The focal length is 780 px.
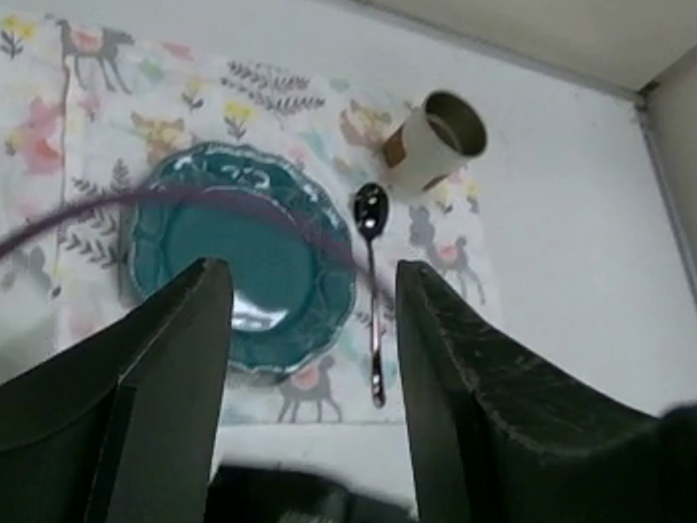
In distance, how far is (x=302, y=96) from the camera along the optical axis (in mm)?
765

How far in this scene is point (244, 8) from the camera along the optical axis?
2.541 feet

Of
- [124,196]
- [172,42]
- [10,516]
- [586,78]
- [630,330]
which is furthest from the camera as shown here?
[586,78]

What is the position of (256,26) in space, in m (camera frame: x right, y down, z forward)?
(-0.093, -0.237, 0.772)

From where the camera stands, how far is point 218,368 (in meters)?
0.140

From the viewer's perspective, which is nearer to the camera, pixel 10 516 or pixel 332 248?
pixel 10 516

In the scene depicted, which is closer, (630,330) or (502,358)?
(502,358)

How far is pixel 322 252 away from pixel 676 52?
0.656 meters

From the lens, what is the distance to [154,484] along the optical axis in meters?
0.093

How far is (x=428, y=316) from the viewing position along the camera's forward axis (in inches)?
4.38

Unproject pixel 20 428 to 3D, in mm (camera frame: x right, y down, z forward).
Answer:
(-30, 15, 72)

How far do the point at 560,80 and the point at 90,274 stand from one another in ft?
2.224

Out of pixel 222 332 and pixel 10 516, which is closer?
pixel 10 516

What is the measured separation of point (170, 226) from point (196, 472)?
1.724ft

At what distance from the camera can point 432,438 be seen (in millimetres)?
93

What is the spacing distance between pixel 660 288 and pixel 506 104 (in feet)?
0.934

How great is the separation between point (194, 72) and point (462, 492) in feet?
2.235

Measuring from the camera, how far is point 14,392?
0.085 m

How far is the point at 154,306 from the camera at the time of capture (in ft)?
0.384

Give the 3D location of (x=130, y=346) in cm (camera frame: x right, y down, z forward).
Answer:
(-2.7, 1.1, 9.9)

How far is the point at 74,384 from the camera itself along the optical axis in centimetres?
8.7

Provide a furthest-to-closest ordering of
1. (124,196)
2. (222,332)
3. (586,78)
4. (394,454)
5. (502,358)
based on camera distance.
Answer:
(586,78) → (394,454) → (124,196) → (222,332) → (502,358)

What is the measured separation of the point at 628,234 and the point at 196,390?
2.971 feet
